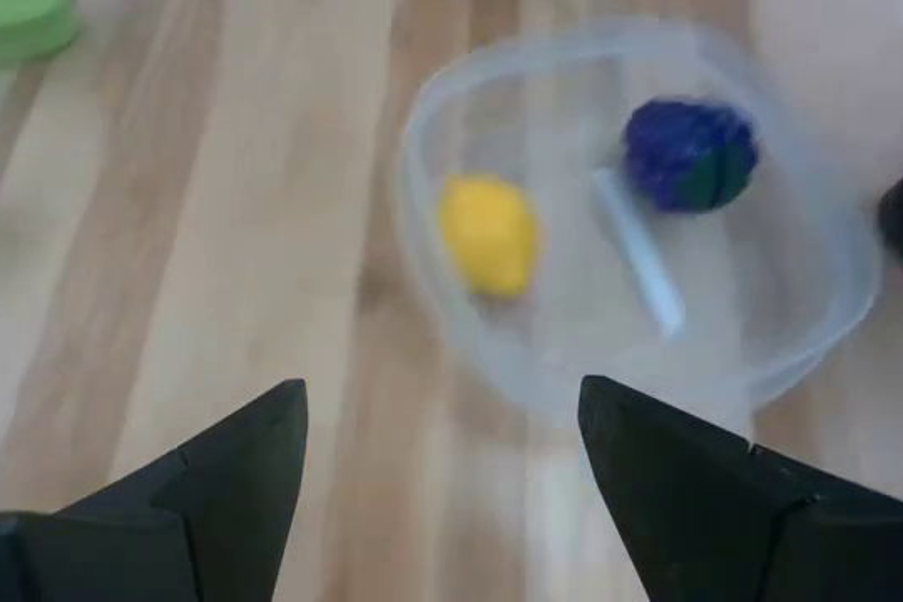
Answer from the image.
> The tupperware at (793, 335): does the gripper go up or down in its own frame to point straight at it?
down
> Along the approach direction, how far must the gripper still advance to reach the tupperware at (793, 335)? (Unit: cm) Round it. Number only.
13
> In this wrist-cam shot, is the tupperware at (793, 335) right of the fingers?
yep
